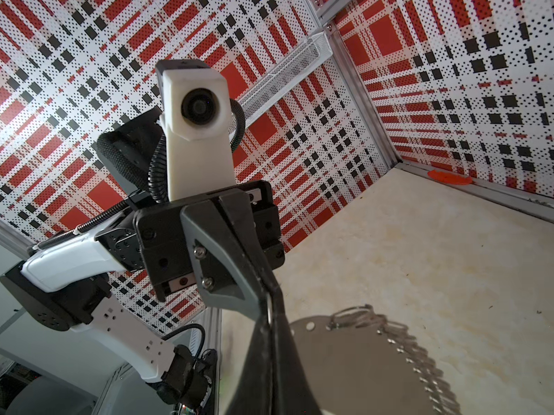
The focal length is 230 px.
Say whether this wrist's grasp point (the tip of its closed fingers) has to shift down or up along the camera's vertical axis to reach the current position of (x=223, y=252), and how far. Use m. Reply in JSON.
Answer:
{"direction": "up", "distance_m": 0.026}

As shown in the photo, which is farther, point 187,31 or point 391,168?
point 391,168

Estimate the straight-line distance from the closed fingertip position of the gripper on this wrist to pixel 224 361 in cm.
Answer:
62.4

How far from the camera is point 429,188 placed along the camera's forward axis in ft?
1.938

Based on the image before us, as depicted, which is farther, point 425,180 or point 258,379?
point 425,180

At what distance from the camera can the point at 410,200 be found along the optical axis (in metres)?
0.602

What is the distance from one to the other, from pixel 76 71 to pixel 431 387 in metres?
0.936

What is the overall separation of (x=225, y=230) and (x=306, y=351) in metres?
0.451

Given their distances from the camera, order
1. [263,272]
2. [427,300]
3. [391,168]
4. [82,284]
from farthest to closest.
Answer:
[391,168] > [427,300] > [82,284] > [263,272]

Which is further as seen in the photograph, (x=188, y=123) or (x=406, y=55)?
(x=406, y=55)

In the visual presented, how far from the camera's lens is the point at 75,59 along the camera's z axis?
55.4 centimetres

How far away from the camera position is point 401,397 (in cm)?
34.6

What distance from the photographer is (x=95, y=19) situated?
21.09 inches

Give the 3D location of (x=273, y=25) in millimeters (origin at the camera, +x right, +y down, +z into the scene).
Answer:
(-11, -455, 610)

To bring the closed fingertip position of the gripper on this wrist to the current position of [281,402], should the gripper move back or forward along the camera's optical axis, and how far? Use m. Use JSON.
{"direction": "back", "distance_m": 0.036}

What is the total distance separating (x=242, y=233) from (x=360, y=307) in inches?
17.22

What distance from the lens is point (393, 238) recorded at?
554 mm

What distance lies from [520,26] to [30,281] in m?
0.751

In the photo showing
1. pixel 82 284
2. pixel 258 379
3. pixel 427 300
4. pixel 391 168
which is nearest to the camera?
pixel 258 379

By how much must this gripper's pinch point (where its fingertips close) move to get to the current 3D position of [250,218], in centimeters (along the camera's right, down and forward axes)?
(-1.2, -4.3, 4.8)

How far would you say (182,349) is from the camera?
0.520 m

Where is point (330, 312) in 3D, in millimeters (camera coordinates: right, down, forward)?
(116, 215, 519)

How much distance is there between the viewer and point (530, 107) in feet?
1.217

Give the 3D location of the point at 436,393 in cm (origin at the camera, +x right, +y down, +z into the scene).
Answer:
(21.7, 23.8, 32.9)

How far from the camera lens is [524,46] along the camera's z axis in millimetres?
323

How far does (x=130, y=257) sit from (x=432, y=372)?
0.433m

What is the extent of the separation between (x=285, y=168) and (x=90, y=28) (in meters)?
0.595
